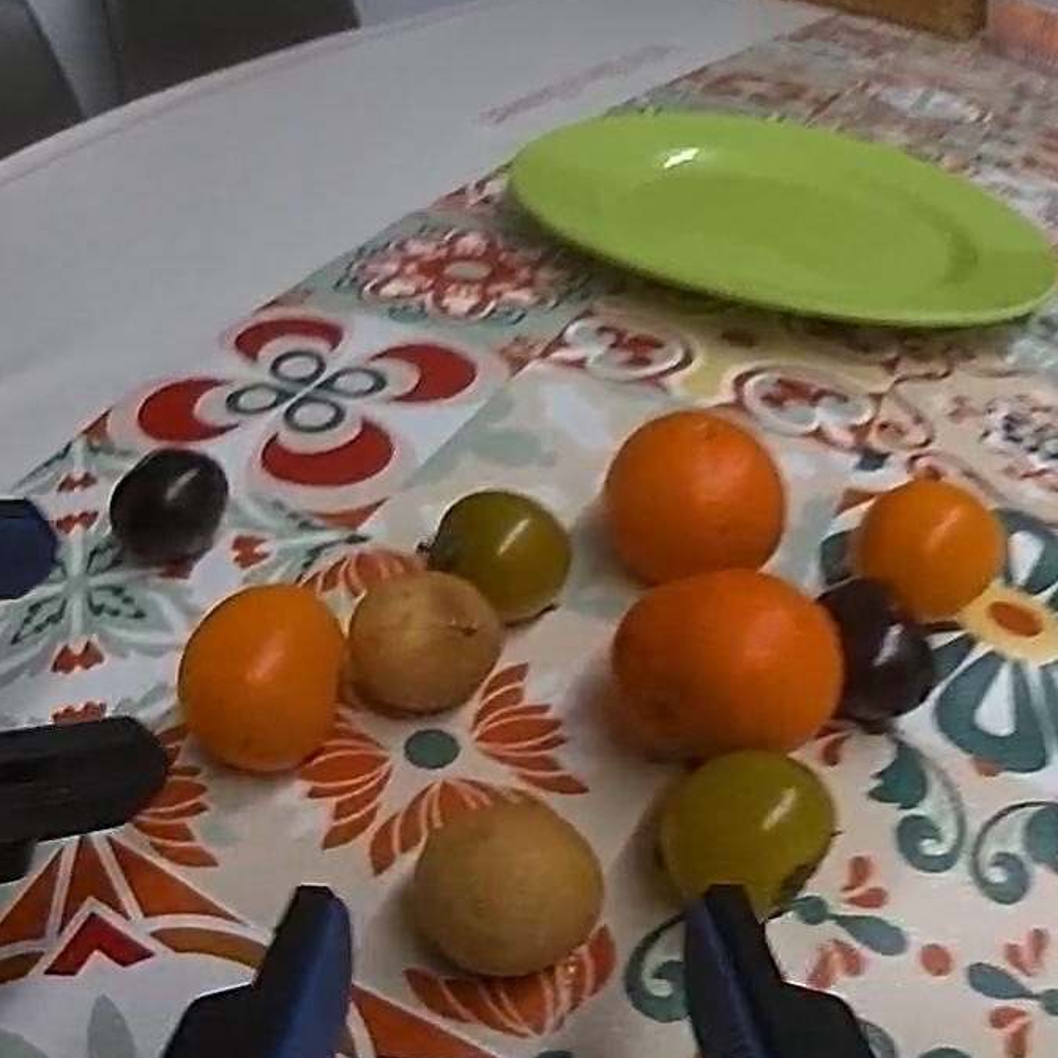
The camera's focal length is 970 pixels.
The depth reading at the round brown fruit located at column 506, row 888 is 13.5 cm.
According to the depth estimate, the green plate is 35.6 cm from the camera.
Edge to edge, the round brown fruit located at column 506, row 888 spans 2.7 cm.
